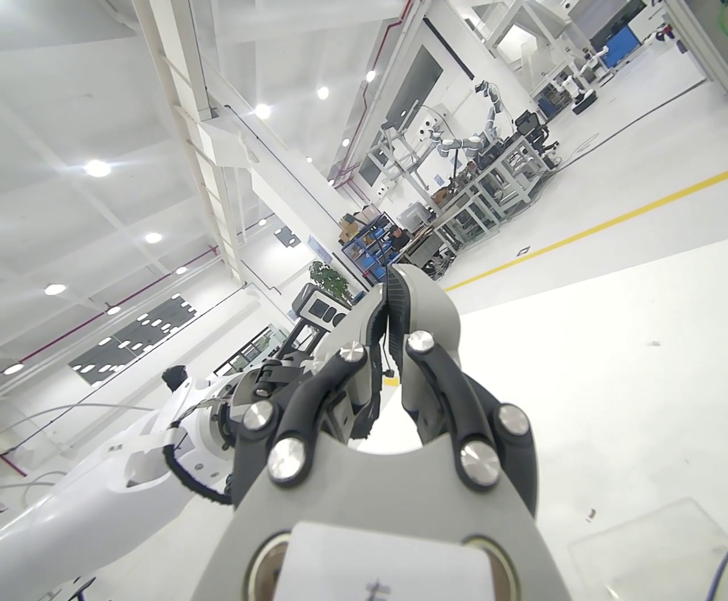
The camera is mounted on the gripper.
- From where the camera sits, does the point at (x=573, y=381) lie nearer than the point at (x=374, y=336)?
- no
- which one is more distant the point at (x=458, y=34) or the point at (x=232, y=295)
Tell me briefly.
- the point at (x=232, y=295)
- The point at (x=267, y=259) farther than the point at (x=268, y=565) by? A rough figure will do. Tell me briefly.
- About 20 ft.
